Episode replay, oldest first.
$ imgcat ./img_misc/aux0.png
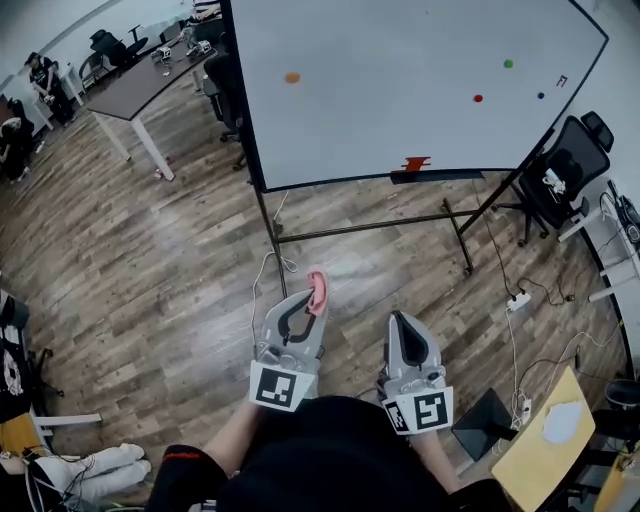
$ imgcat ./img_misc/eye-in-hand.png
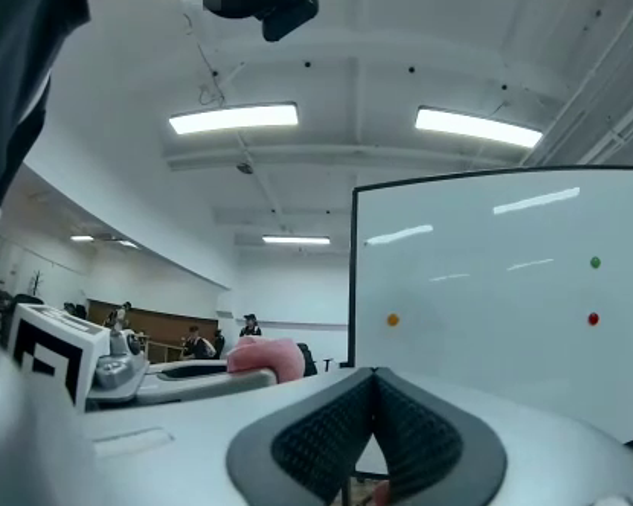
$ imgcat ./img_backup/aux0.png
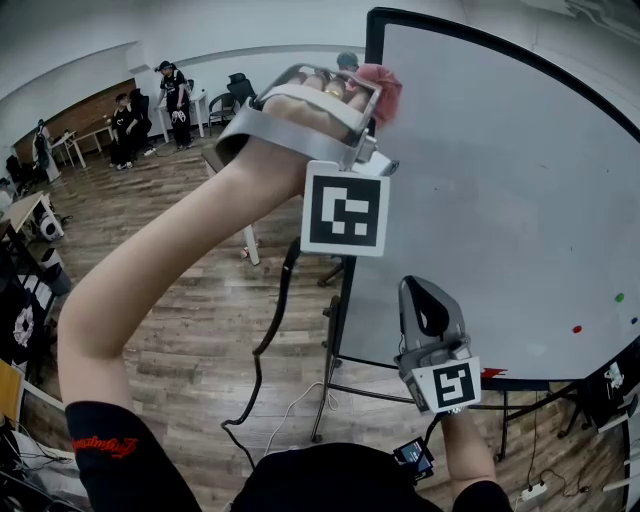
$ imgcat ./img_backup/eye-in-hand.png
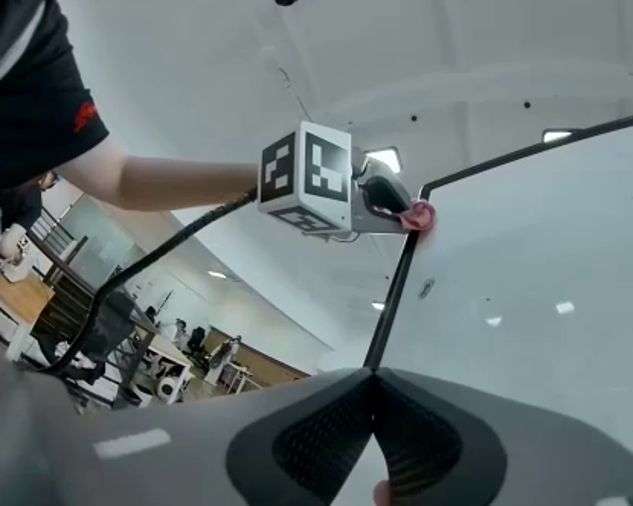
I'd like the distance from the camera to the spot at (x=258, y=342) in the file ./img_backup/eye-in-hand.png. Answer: 5.00 m
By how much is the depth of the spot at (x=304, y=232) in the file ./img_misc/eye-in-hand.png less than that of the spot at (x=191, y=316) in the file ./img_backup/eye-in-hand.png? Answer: 1.13 m
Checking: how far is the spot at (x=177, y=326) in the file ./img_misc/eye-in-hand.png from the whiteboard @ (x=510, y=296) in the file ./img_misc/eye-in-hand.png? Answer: 5.47 m
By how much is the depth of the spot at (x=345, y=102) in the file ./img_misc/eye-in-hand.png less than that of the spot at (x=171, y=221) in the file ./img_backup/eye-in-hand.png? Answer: 0.55 m
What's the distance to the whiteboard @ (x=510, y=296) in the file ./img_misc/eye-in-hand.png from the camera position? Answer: 0.45 m
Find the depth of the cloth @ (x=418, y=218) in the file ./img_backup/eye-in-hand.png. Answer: 0.27 m
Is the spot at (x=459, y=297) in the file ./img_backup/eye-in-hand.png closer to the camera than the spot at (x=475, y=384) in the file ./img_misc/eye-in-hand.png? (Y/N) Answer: Y
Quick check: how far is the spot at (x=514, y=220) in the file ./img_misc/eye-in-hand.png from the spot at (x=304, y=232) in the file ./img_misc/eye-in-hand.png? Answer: 3.97 m
